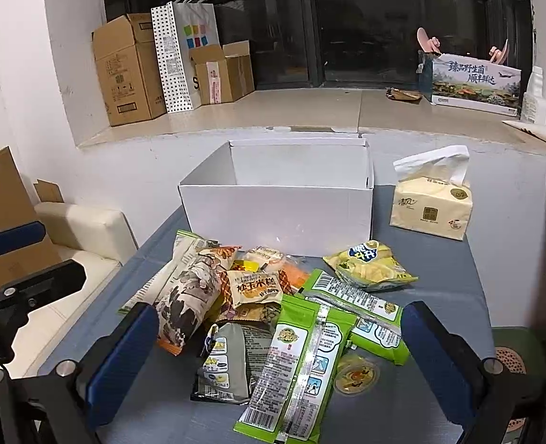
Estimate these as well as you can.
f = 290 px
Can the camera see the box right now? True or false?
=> true
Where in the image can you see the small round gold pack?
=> 357,375
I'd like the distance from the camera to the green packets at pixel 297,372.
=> 0.245 meters
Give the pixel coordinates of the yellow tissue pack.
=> 432,206
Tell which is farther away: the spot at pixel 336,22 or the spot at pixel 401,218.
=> the spot at pixel 336,22
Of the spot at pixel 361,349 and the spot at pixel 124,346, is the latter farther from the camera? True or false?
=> false
